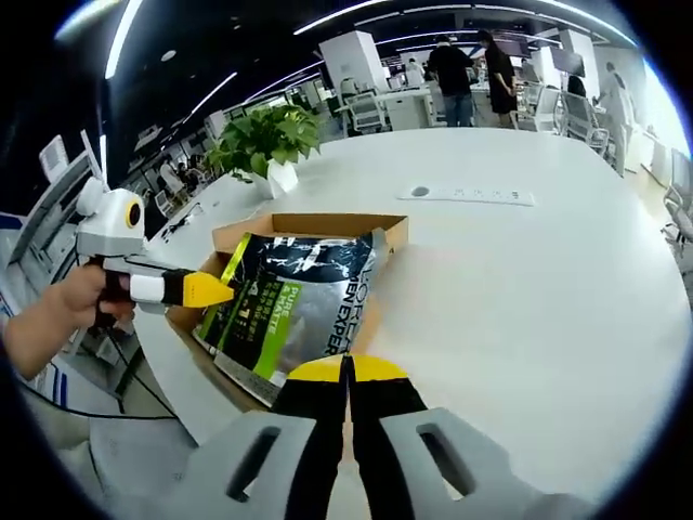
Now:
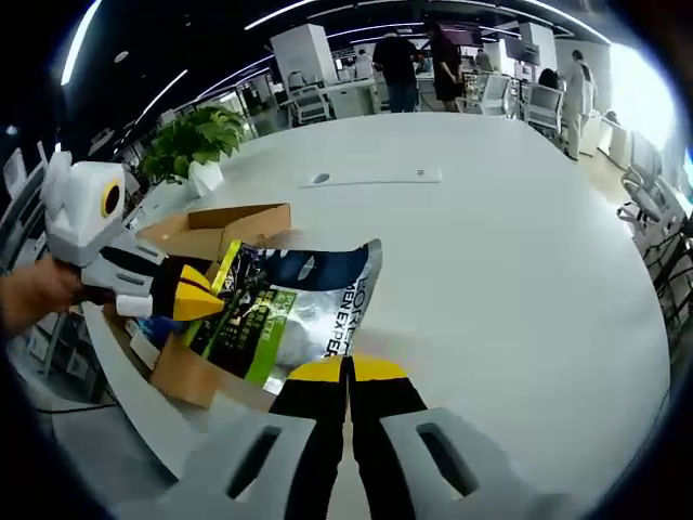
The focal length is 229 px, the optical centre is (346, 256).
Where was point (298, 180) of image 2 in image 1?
[392, 190]
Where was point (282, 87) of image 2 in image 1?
[332, 93]
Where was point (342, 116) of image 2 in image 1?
[401, 126]
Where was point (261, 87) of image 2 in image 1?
[310, 92]
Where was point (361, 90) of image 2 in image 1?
[417, 99]
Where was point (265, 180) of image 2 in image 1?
[352, 187]
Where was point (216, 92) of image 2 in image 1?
[265, 96]
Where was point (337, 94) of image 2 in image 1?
[392, 103]
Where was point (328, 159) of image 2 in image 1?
[418, 171]
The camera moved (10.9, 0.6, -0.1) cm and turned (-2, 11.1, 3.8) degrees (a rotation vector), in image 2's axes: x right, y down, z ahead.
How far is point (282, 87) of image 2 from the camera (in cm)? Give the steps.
In image 1: (332, 93)
Lens distortion: too large to triangulate
Depth by eye ~ 432.7 cm
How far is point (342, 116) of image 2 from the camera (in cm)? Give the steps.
In image 1: (401, 126)
Lens distortion: too large to triangulate
Depth by eye ~ 268.2 cm
